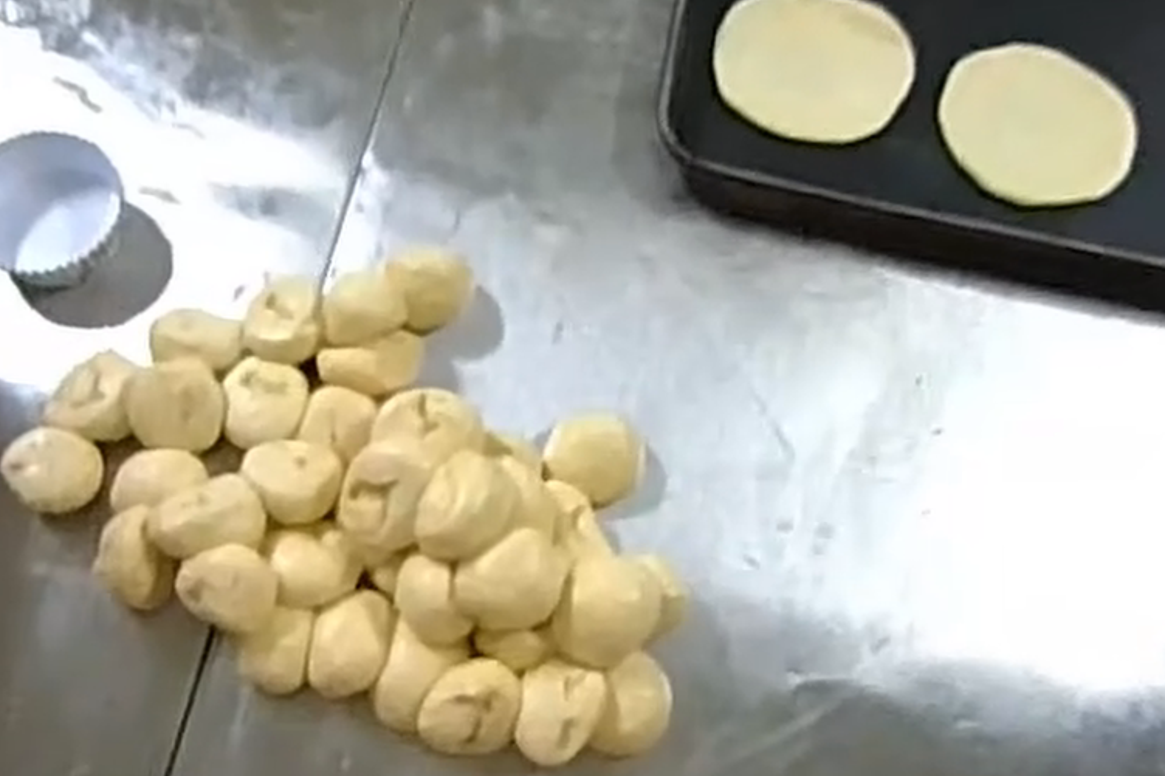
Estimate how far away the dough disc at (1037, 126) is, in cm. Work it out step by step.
Opposite edges: (937, 126), (1138, 126)
Physical size ~ 11.9 cm
Size in pixels = 1138 - 937 = 201 px
Focal length ~ 1240 px
Distance = focal length * physical size / size in pixels = 1240 * 11.9 / 201 = 73.4 cm
